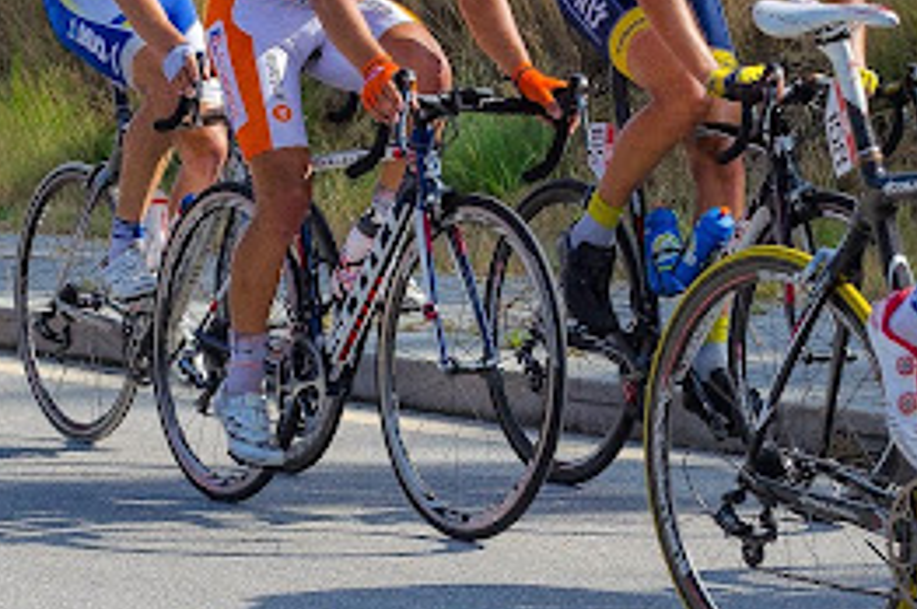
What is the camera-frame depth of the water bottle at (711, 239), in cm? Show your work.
Edges: (710, 208), (710, 266)
Actual size across the view ≈ 16.8 cm
Size in the image = 266 - 208 = 58 px
Focal length ≈ 2540 px
Distance from the camera = focal length · actual size / size in the image = 2540 · 16.8 / 58 = 735.7 cm
